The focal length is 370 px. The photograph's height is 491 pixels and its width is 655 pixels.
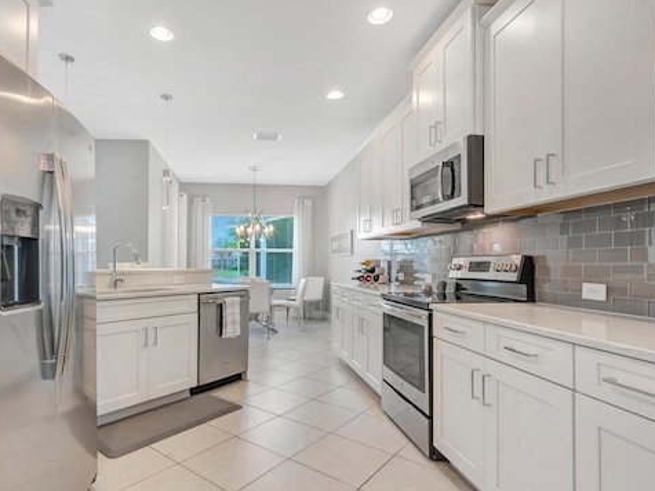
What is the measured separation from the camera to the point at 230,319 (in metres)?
3.22

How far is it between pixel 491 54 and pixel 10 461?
277 cm

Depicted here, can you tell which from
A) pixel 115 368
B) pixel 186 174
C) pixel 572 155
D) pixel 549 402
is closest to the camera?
pixel 549 402

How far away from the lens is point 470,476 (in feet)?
5.73

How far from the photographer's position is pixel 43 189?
1233 millimetres

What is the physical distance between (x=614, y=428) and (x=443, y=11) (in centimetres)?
242

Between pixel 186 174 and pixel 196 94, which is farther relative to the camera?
pixel 186 174

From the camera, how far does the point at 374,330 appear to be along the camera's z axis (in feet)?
10.1

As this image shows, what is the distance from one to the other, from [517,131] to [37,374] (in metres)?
2.34

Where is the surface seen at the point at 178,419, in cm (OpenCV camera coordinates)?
(-106, 123, 247)

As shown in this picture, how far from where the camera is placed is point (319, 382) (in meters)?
3.44

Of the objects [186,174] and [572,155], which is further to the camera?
[186,174]

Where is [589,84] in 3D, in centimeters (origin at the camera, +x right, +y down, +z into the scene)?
(103, -64, 160)

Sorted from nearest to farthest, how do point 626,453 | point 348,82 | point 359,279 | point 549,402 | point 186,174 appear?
point 626,453 < point 549,402 < point 348,82 < point 359,279 < point 186,174

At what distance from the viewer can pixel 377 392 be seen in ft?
9.85

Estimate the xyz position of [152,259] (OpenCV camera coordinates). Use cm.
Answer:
(-250, 21, 502)

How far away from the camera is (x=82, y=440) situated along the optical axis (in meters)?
1.50

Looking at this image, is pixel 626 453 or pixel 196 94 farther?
pixel 196 94

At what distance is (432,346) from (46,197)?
1985 millimetres

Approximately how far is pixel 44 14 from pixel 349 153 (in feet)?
13.2

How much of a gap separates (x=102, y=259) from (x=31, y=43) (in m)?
3.38

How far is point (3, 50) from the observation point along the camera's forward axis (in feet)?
5.46

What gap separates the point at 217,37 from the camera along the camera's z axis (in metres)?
2.65
